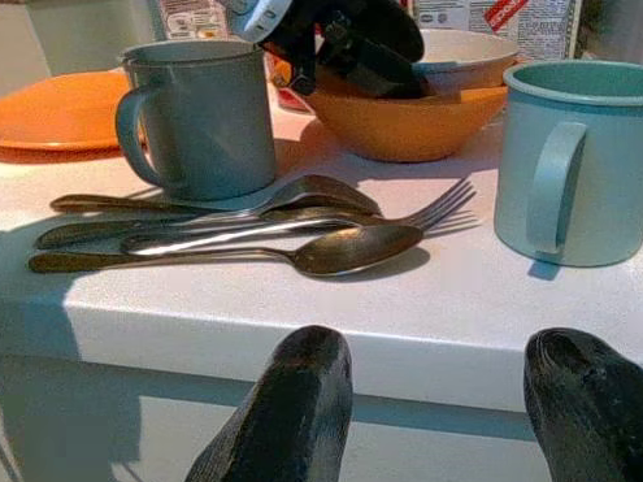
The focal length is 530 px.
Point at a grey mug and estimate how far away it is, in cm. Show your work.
Location: (201, 120)
Endpoints: (116, 129), (269, 112)
Apparent span = √((269 - 116)² + (129 - 112)²) = 154 px
Real span ≈ 8.6 cm
Depth = focal length · real span / apparent span = 530 · 8.6 / 154 = 29.6 cm
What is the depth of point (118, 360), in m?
0.245
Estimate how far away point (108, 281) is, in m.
0.247
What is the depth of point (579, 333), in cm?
9.3
